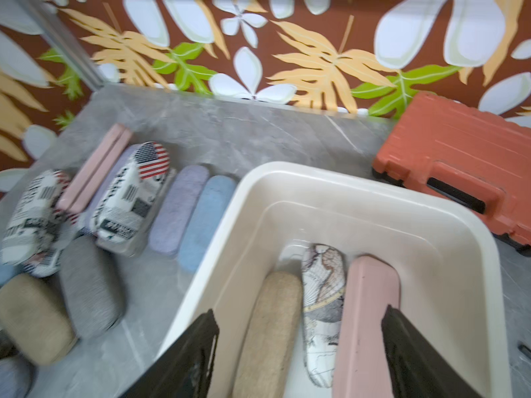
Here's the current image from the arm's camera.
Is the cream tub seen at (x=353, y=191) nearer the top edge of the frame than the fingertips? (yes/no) Yes.
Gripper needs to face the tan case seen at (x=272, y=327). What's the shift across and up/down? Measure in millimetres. 26 mm to the left and 166 mm down.
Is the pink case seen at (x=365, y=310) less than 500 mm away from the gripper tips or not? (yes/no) Yes.
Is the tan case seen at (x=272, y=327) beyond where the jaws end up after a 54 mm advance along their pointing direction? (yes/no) Yes.
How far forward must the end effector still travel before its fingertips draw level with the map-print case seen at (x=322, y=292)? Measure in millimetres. 152 mm.
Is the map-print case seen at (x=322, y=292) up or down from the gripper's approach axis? Down.
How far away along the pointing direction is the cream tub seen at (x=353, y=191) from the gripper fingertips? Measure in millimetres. 135 mm.
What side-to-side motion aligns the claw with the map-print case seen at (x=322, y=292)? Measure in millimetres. 37 mm to the right.
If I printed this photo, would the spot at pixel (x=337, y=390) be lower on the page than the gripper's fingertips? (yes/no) Yes.
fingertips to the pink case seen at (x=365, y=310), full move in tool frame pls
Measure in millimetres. 87 mm to the right, 147 mm down and 125 mm forward.
